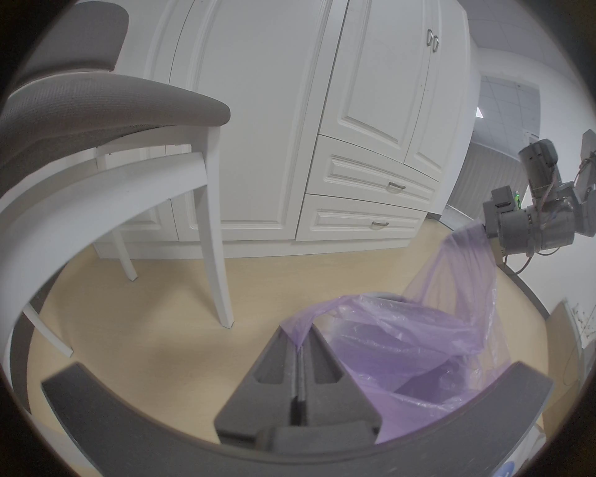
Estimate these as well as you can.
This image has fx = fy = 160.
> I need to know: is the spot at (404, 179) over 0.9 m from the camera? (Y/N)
N.
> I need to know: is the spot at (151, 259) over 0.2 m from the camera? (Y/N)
Y.
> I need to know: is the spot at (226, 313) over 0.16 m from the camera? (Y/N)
Y.
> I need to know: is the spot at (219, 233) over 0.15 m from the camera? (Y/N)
Y.
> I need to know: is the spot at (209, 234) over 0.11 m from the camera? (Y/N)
Y.
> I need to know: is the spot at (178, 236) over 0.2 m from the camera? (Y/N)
Y.
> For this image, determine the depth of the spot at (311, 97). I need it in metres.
0.338 m, roughly.
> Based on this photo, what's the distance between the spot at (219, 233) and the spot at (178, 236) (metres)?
Approximately 0.340 m.
